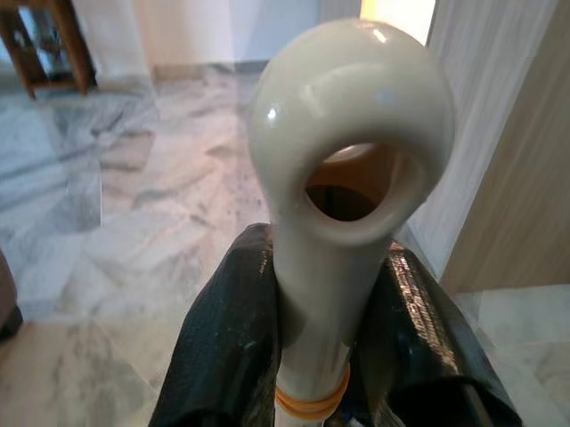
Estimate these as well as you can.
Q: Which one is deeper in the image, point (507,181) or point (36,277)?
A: point (36,277)
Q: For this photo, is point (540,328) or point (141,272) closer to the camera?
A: point (540,328)
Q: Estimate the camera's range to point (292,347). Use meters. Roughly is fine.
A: 0.08
